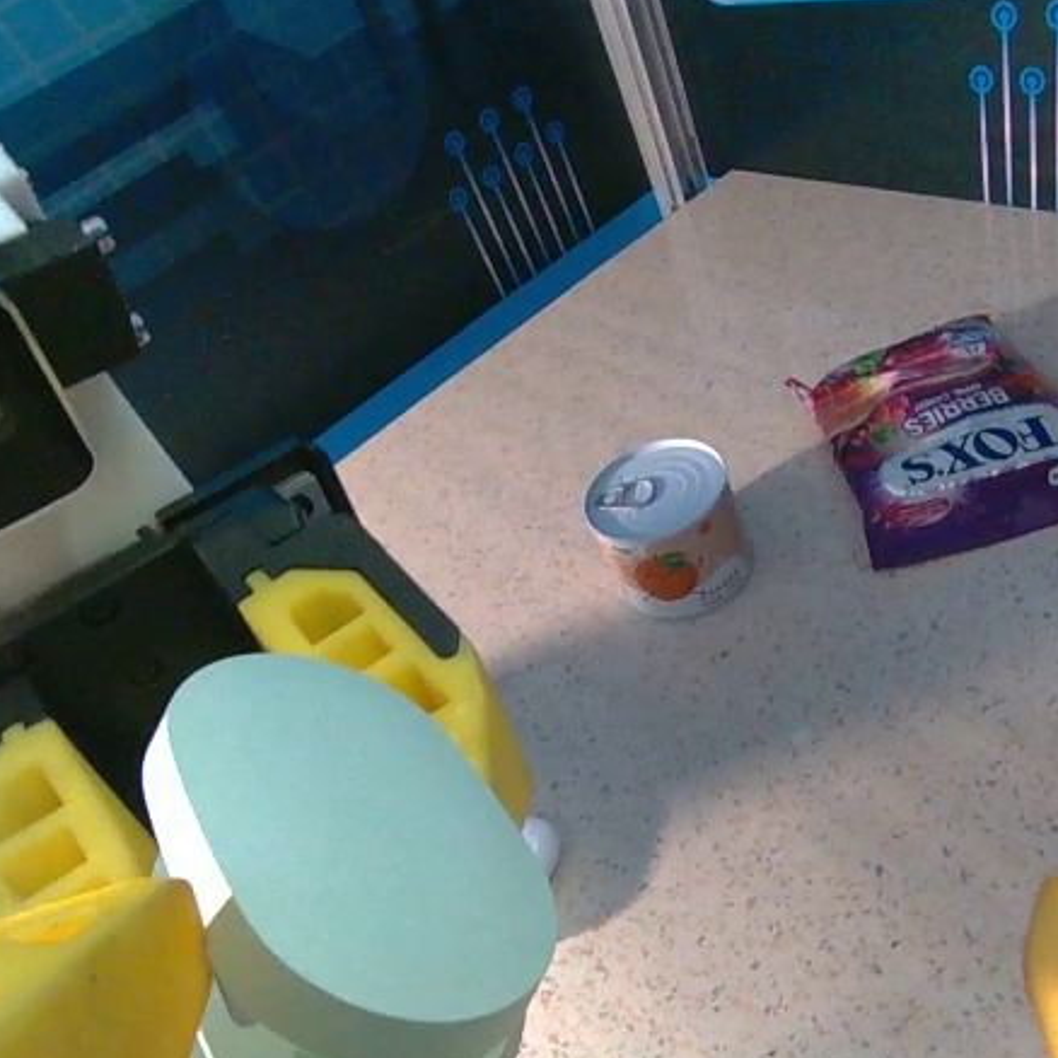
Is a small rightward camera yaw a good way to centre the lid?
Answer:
no
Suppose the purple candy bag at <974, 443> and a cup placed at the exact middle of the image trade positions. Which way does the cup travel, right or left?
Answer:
right
